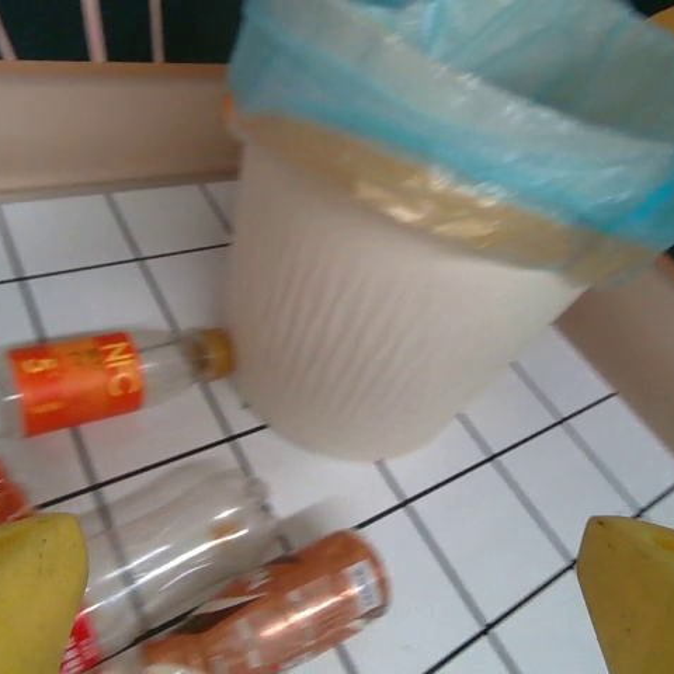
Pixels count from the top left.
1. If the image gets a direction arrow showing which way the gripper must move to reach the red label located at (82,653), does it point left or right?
left
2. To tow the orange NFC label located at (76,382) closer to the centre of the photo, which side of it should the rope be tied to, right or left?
right
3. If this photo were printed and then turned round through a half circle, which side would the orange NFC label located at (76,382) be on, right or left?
right
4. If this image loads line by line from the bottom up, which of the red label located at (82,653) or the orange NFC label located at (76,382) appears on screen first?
the red label
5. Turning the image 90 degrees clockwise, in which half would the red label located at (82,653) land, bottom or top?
top
